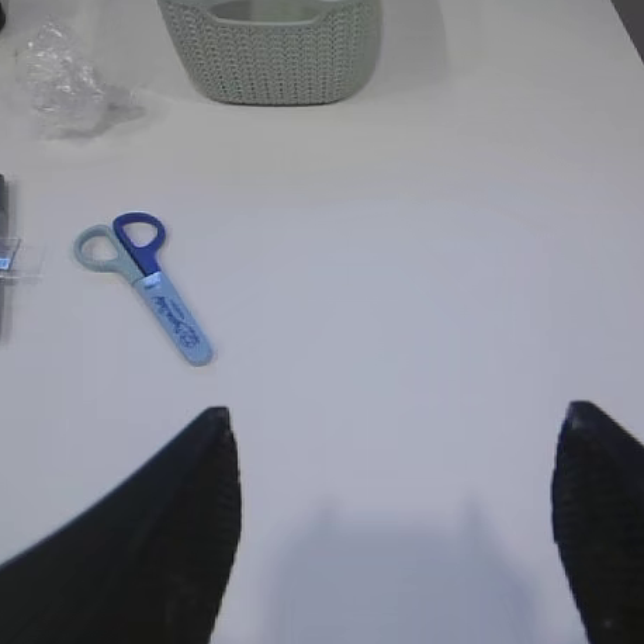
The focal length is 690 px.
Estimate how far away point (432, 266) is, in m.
0.434
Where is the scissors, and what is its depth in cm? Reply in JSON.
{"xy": [134, 263], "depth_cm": 41.4}
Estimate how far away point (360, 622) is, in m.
0.308
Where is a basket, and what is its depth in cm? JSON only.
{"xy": [287, 35], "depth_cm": 45.9}
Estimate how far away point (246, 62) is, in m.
0.478
